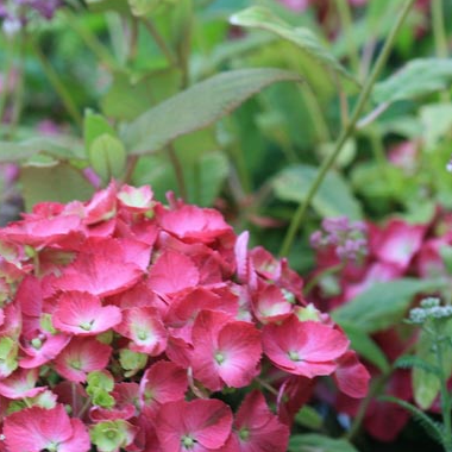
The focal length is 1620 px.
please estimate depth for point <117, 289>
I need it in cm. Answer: 65.3cm.
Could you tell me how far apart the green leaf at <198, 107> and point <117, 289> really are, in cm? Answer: 14.4cm.
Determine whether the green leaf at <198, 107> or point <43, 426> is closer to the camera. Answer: Point <43, 426>.
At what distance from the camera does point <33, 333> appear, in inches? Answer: 26.0in.
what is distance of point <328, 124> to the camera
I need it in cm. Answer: 106.9cm.
